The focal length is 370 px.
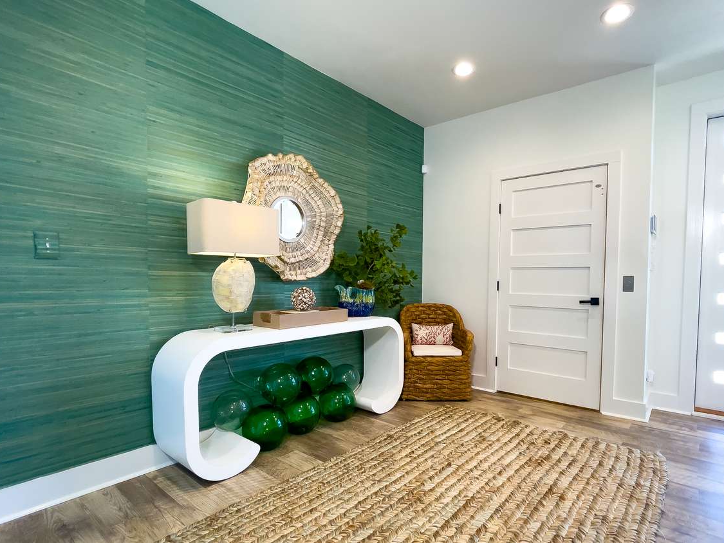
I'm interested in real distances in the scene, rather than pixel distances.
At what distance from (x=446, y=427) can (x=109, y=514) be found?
1.91 meters

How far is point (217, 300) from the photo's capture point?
213 centimetres

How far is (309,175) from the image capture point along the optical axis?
9.18 feet

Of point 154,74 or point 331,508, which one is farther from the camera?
point 154,74

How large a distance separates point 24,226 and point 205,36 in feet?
4.79

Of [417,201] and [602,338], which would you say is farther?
[417,201]

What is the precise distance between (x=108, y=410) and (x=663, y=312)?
390 centimetres

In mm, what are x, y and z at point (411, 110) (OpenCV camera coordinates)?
(508, -1576, 3574)

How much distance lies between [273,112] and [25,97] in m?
1.30

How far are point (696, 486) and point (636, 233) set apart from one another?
1722 millimetres

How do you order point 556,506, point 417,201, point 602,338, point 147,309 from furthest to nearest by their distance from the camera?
point 417,201, point 602,338, point 147,309, point 556,506

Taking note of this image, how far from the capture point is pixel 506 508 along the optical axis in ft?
5.35

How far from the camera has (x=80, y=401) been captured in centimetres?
192

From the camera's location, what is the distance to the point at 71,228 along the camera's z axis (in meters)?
1.89

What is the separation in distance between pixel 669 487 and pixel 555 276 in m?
1.69

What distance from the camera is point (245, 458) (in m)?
2.06

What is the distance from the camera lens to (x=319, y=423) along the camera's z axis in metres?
2.70

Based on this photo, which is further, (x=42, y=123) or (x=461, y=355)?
(x=461, y=355)

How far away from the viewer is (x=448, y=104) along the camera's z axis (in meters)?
3.40

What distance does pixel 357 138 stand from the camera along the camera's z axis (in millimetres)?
3266

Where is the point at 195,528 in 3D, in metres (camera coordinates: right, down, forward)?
(-0.68, 1.07, 1.60)

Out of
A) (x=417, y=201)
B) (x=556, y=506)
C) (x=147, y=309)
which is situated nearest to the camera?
(x=556, y=506)

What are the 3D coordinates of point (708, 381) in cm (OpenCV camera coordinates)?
(279, 88, 272)
